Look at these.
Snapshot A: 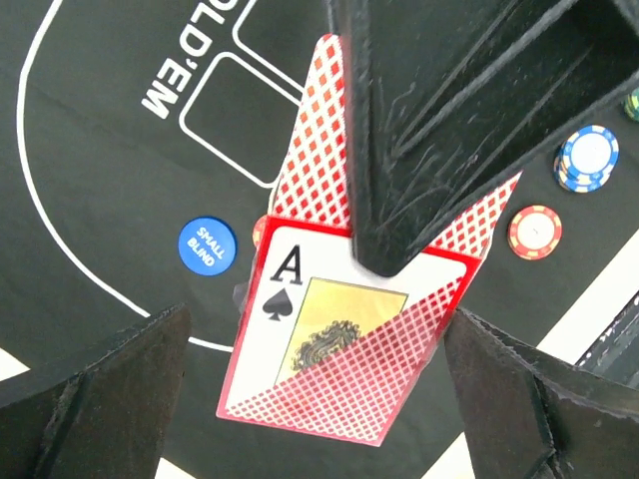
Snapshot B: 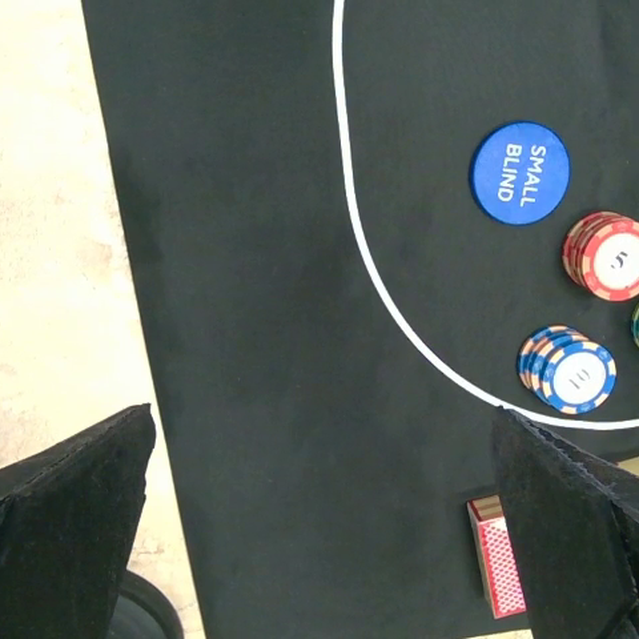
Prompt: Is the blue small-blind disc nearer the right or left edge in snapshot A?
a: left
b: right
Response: a

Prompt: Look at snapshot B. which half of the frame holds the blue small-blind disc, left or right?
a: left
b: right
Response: b

